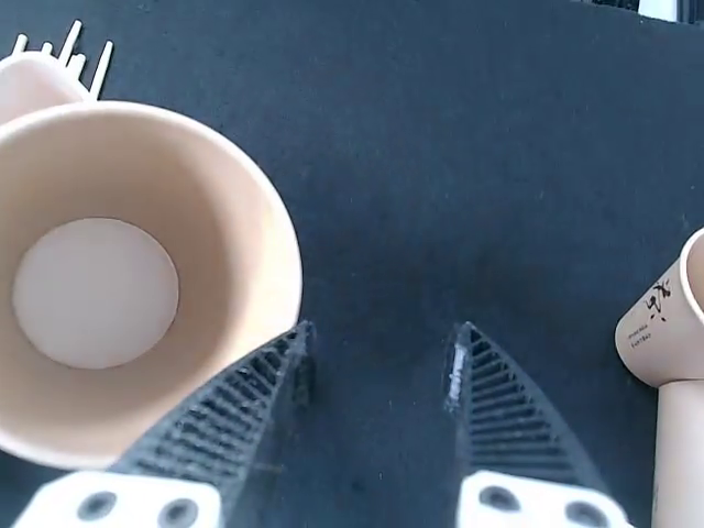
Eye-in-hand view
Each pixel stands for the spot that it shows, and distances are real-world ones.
The straight-line distance between pixel (430, 433) and pixel (540, 251) is 131 millimeters.
From the lens, pixel (339, 261) is about 318 millimeters away.
Relative to the camera, pixel (303, 251) sits at a depth of 321 millimeters.
